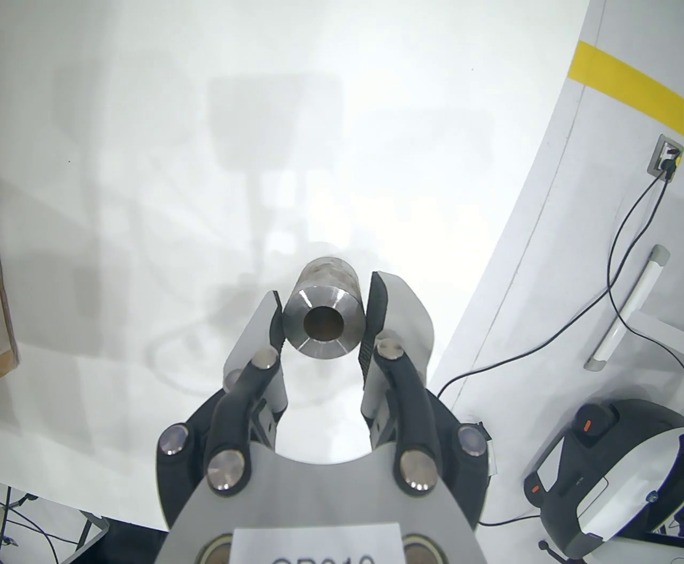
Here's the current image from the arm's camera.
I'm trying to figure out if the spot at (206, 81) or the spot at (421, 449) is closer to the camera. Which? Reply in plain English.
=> From the camera's viewpoint, the closer of the spot at (206, 81) and the spot at (421, 449) is the spot at (421, 449).
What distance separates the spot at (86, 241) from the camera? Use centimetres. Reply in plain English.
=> In this image, the depth of the spot at (86, 241) is roughly 15.2 cm.
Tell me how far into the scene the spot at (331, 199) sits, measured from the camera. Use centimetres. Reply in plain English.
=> Relative to the camera, the spot at (331, 199) sits at a depth of 14.9 cm.
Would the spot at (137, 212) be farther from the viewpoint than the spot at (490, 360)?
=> No
